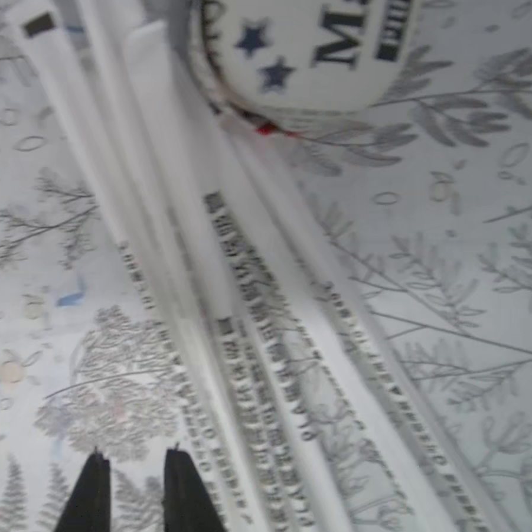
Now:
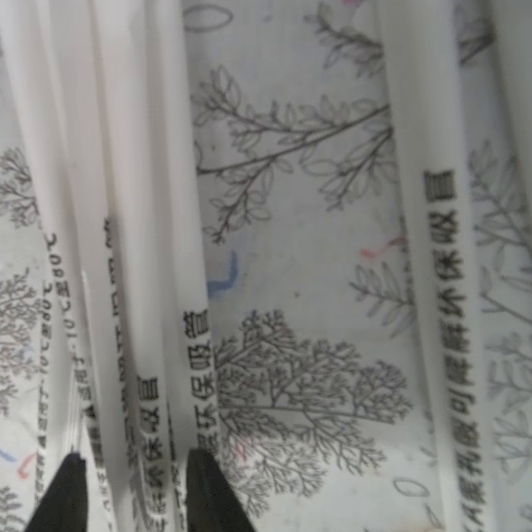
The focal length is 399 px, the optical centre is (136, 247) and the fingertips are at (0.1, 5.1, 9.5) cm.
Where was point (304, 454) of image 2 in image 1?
[159, 404]
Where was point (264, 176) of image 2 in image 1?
[85, 224]
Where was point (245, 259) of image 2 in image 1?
[88, 276]
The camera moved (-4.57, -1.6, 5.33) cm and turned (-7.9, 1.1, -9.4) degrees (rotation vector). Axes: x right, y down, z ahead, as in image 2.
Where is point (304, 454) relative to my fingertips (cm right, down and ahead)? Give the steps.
Match in image 1: (159, 404)
Lens distortion: small
Corrected for the turn = (159, 404) rotated by (7.9, -1.1, 9.4) degrees = (130, 344)
Shift in x = 130 - 304 = -174 px
Pixels from centre = 130 - 136 = -6 px
Depth = (focal length × move right - pixels from centre × move ahead) / shift = (399 × (-4.57) - (-6) × 5.33) / (-174) = (-1823.43 - (-31.98)) / (-174) = -1791.45 / (-174) = 10.3 cm
Right of the camera ≈ 4.4 cm
Down from the camera ≈ 5.0 cm
Offset = (right, down, depth) - fingertips = (4.4, 5.0, 10.3) - (0.1, 5.1, 9.5) = (4.3, -0.1, 0.8) cm
Between the fingers? maybe
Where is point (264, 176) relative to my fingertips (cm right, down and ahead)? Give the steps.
Match in image 1: (85, 224)
Lens distortion: small
Corrected for the turn = (85, 224) rotated by (7.9, -1.1, 9.4) degrees = (85, 159)
Shift in x = 85 - 264 = -179 px
Pixels from centre = 85 - 136 = -51 px
Depth = (focal length × move right - pixels from centre × move ahead) / shift = (399 × (-4.57) - (-51) × 5.33) / (-179) = (-1823.43 - (-271.83)) / (-179) = -1551.6 / (-179) = 8.7 cm
Right of the camera = (x - centre x) × depth / focal length = (264 - 136) × 8.7 / 399 = 2.8 cm
Down from the camera = (y - centre y) × depth / focal length = (176 - 247) × 8.7 / 399 = -1.5 cm
Offset = (right, down, depth) - fingertips = (2.8, -1.5, 8.7) - (0.1, 5.1, 9.5) = (2.7, -6.6, -0.8) cm
Between the fingers? no
